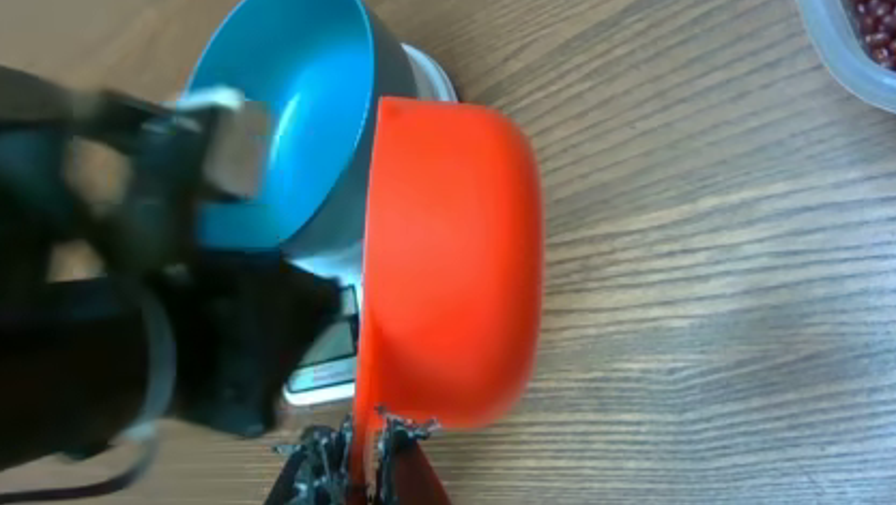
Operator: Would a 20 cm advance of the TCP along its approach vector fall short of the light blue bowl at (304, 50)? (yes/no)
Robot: yes
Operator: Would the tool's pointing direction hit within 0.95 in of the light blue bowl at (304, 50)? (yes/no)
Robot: no
